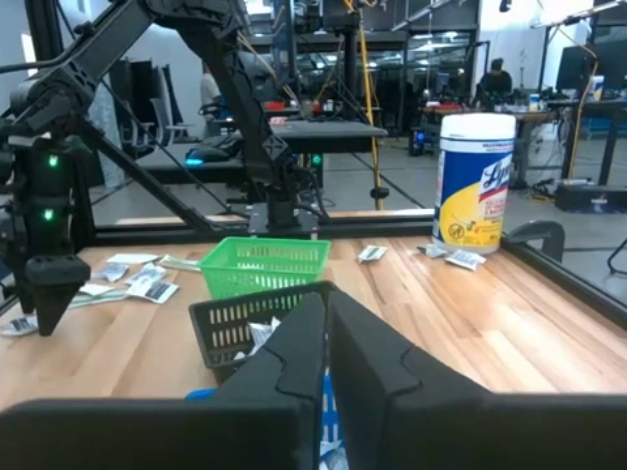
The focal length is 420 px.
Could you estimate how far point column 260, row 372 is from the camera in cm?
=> 6.4 centimeters.
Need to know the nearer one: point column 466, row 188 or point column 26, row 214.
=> Point column 26, row 214.
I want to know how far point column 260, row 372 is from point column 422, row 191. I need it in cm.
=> 315.9 centimeters.
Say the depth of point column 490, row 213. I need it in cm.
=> 66.0 centimeters.
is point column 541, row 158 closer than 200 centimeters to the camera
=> No.
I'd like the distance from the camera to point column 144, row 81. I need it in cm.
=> 371.5 centimeters.
